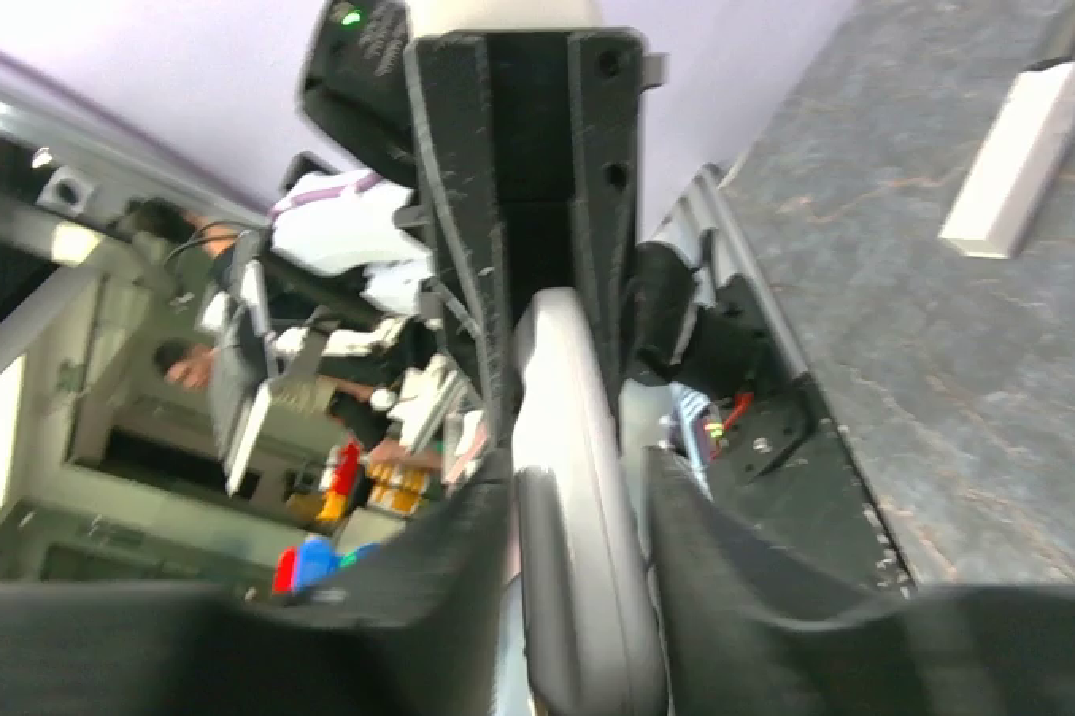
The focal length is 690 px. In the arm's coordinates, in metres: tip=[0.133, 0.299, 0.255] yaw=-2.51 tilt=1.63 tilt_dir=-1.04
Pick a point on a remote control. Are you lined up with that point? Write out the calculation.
Remote control: pixel (559, 358)
Going straight down, the gripper lands at: (579, 461)
Error right in the picture ~ 0.002 m
Error up in the picture ~ 0.027 m
Picture right, in the arm's axes = (cos(yaw), sin(yaw)) = (cos(-2.51), sin(-2.51)) = (-0.807, -0.590)
Picture up, in the arm's axes = (-sin(yaw), cos(yaw)) = (0.590, -0.807)
Move = error right * picture right + error up * picture up = 0.002 * (-0.807, -0.590) + 0.027 * (0.590, -0.807) = (0.014, -0.023) m
Goal = tip + move = (0.133, 0.299) + (0.014, -0.023) = (0.147, 0.276) m
Length of the move = sqrt(0.014**2 + (-0.023)**2) = 0.027 m
Lined up (within 0.02 m)? 0.027 >= 0.02, so no
